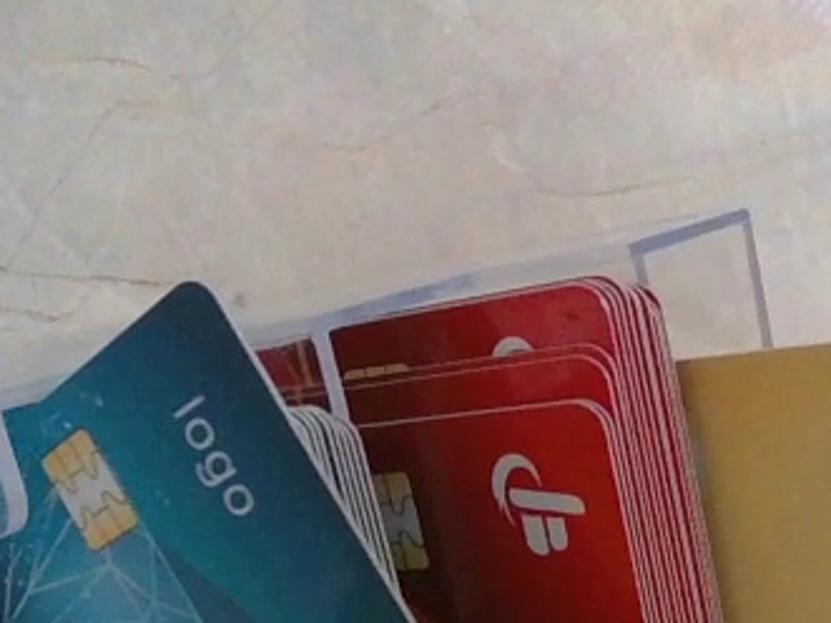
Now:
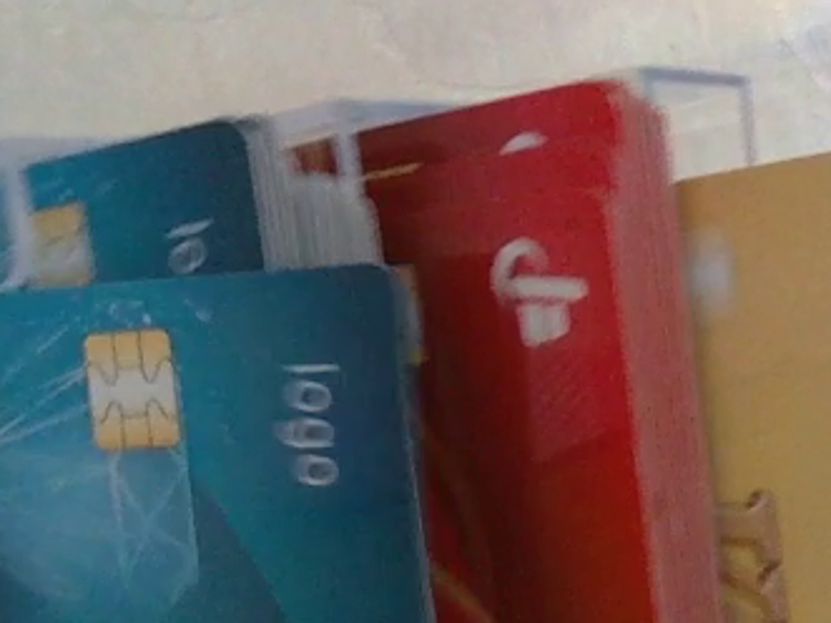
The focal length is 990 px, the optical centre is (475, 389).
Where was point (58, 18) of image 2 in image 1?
[243, 156]
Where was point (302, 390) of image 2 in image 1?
moved
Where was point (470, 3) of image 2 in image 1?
[583, 117]
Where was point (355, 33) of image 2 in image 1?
[483, 152]
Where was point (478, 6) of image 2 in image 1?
[589, 118]
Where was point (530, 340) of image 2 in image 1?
moved
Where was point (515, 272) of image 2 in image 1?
moved
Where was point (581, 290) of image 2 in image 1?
moved
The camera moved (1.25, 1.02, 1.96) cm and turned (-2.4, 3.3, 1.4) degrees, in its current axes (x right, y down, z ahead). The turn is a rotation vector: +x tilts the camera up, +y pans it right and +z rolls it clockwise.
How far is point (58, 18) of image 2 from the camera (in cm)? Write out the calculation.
In image 1: (243, 156)
Lens distortion: small
Without the rotation = (243, 156) rotated by (2.4, -3.3, -1.4) degrees = (173, 114)
Shift in x = 173 − 58 = 115 px
Pixels from centre = 173 − 475 = -302 px
Depth = (focal length × move right − pixels from centre × move ahead) / shift = (990 × 1.25 − (-302) × 1.96) / 115 = (1237.5 − (-591.92)) / 115 = 1829.42 / 115 = 15.9 cm
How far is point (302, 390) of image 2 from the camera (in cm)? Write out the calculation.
In image 1: it moved, so can't triangulate
Depth by eye ≈ 8.9 cm
